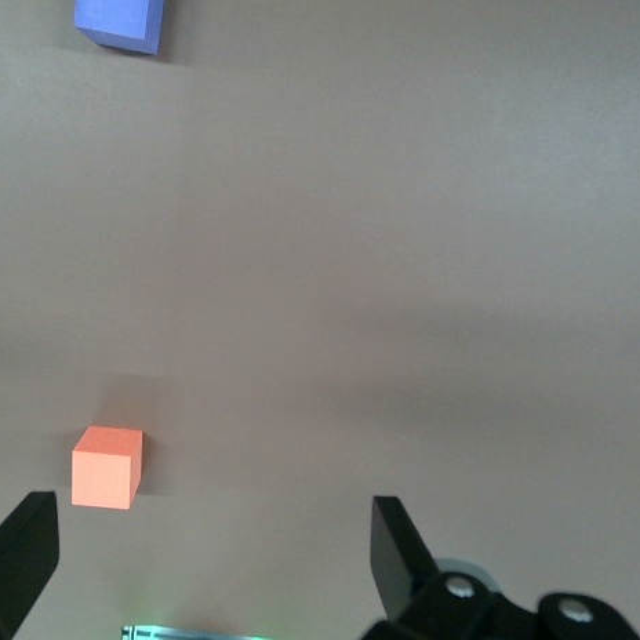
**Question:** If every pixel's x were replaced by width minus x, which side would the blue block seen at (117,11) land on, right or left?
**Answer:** Right.

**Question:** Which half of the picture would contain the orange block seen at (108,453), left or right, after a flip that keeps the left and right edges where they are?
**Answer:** Left.

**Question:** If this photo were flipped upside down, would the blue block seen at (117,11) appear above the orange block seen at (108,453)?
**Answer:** No.

